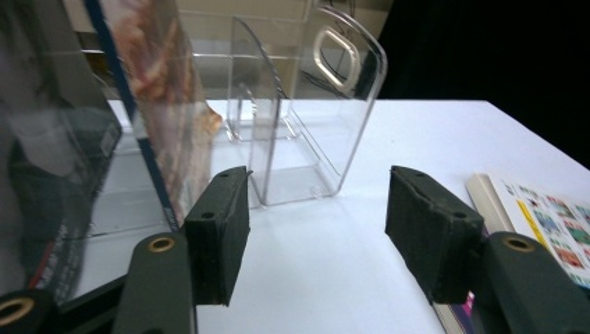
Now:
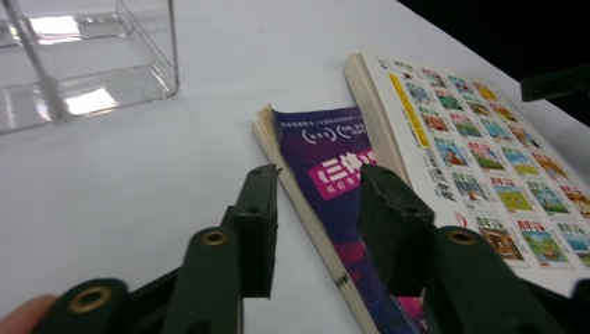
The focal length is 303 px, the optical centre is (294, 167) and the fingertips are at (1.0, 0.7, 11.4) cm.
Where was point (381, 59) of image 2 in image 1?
[507, 183]
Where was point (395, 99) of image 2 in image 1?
[526, 227]
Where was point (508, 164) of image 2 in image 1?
out of view
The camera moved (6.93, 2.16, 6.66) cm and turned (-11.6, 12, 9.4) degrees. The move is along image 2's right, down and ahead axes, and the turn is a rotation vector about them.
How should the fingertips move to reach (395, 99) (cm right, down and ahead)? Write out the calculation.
Same point in image 1: (526, 227)
Lens distortion: small
Without the rotation = (526, 227) rotated by (11.6, -12, -9.4) degrees = (438, 133)
Parallax in x = 438 - 395 = 43 px
Pixels from centre = 438 - 294 = 144 px
Depth = (focal length * move right - pixels from centre * move ahead) / parallax = (303 * 6.93 - 144 * 6.66) / 43 = (2099.79 - 959.04) / 43 = 1140.75 / 43 = 26.5 cm
Right of the camera = (x - centre x) * depth / focal length = (395 - 294) * 26.5 / 303 = 8.8 cm
Down from the camera = (y - centre y) * depth / focal length = (99 - 167) * 26.5 / 303 = -5.9 cm
From the fingertips = (right, down, depth) - fingertips = (8.8, -5.9, 26.5) - (1.0, 0.7, 11.4) = (7.8, -6.6, 15.1) cm
Between the fingers? no
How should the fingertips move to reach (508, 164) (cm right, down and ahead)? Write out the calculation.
Same point in image 1: out of view, so can't triangulate
Depth by eye: about 24.4 cm
Right of the camera: about 17.5 cm
Down from the camera: about -0.2 cm
From the fingertips = (right, down, depth) - fingertips = (17.5, -0.2, 24.4) - (1.0, 0.7, 11.4) = (16.5, -0.9, 13.0) cm
Between the fingers? no
